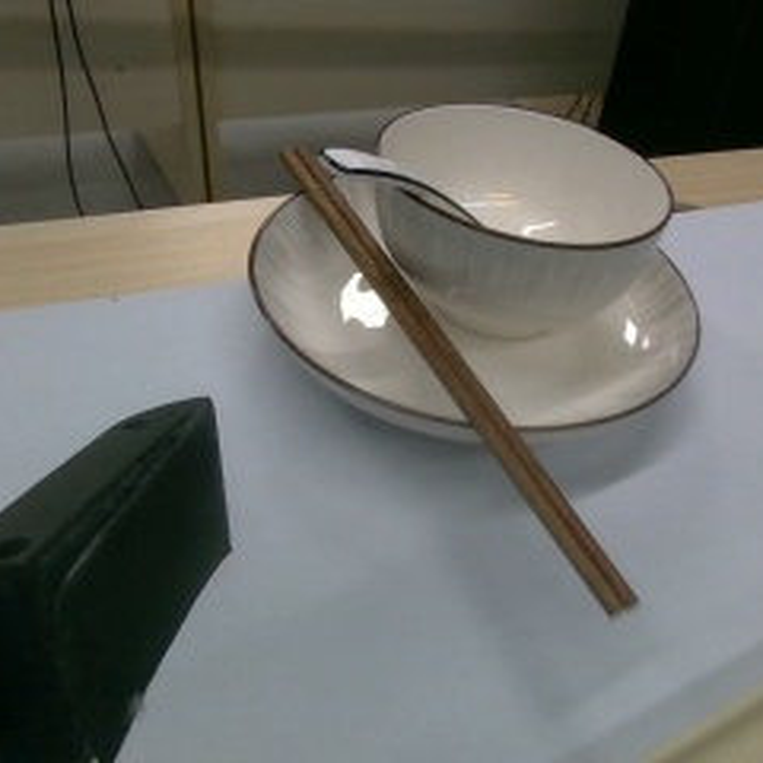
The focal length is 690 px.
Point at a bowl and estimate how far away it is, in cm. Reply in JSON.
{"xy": [570, 201], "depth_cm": 29.0}
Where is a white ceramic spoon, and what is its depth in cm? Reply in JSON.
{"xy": [354, 163], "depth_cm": 20.8}
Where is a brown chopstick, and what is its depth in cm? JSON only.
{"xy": [500, 437], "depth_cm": 20.0}
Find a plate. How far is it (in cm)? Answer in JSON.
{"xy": [573, 376], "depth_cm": 27.6}
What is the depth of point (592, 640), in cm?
19.9
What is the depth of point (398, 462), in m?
0.235
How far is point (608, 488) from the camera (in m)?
0.242
